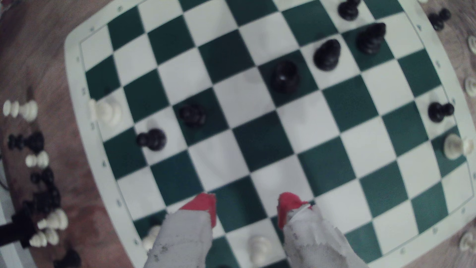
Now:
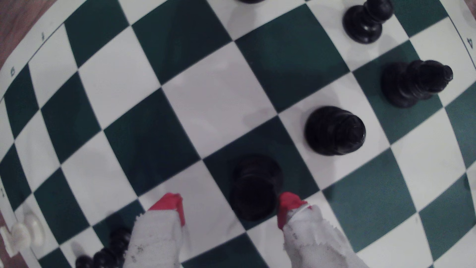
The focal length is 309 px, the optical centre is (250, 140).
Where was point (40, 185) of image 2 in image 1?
[132, 80]
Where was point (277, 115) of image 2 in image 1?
[299, 47]
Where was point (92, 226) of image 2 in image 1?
[171, 105]
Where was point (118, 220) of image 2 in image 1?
[194, 100]
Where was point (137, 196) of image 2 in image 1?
[212, 84]
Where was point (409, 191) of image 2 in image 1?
[373, 100]
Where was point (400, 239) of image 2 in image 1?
[369, 130]
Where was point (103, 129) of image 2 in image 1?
[196, 45]
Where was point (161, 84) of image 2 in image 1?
[238, 26]
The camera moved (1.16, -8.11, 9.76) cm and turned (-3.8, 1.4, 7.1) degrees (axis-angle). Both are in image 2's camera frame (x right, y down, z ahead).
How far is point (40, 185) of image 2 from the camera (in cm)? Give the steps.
Match in image 1: (132, 80)
Lens distortion: too large to triangulate
Depth ≈ 13.8 cm
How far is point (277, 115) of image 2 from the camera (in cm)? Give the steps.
Match in image 1: (299, 47)
Lens distortion: too large to triangulate
Depth ≈ 12.6 cm
